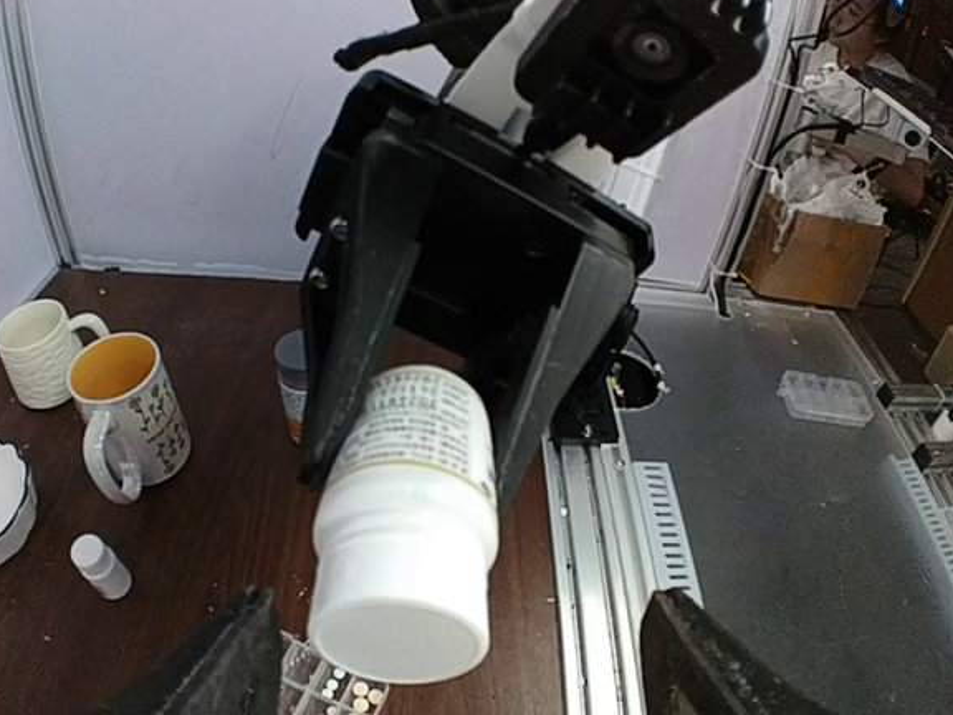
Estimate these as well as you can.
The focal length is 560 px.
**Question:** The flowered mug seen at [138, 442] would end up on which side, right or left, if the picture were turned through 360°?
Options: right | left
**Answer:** left

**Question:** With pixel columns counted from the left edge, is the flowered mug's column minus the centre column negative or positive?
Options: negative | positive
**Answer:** negative

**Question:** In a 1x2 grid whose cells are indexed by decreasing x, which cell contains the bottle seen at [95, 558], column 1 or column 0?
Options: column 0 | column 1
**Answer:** column 1

